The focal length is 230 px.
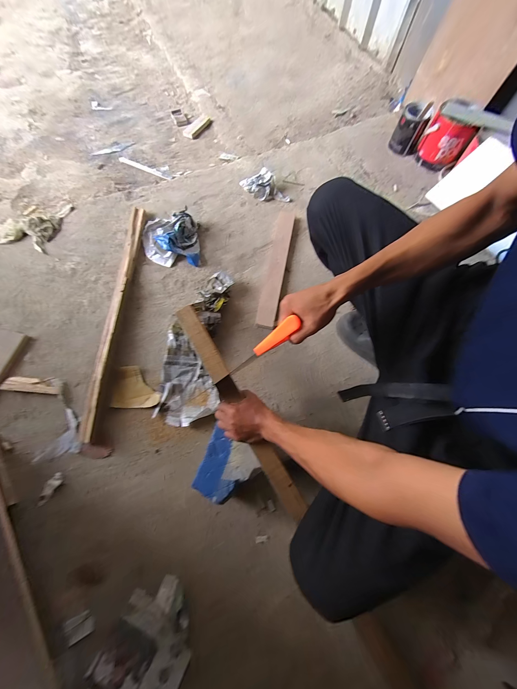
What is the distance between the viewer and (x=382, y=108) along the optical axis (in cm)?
117.8

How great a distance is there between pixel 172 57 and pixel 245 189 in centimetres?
114.5

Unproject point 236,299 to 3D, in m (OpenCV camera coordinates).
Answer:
(-0.071, -0.146, 0.756)

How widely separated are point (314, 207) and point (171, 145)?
3.125ft

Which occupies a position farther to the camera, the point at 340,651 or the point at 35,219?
the point at 35,219

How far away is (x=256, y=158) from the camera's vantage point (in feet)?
3.222

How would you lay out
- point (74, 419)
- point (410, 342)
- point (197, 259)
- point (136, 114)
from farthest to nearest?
point (136, 114), point (197, 259), point (74, 419), point (410, 342)

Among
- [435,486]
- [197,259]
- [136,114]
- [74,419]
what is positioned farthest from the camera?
[136,114]

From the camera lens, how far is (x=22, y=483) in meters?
0.574

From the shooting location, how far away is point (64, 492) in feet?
1.873

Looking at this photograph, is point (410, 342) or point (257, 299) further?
point (257, 299)

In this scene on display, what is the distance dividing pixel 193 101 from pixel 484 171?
133.0 cm

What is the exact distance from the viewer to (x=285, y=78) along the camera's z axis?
1.302 m

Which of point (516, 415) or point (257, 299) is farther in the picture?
point (257, 299)

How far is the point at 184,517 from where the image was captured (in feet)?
1.819

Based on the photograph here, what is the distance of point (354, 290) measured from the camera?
34.2 cm

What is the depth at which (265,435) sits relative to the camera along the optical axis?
0.463 m

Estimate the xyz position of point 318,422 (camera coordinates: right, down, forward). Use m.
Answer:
(0.160, 0.209, 0.622)

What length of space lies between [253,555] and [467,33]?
5.946 feet

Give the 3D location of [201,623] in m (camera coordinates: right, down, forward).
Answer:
(-0.120, 0.588, 0.490)

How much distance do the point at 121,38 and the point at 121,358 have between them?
6.326 ft

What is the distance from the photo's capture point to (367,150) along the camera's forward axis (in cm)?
100.1

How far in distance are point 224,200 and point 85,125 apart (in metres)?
0.826
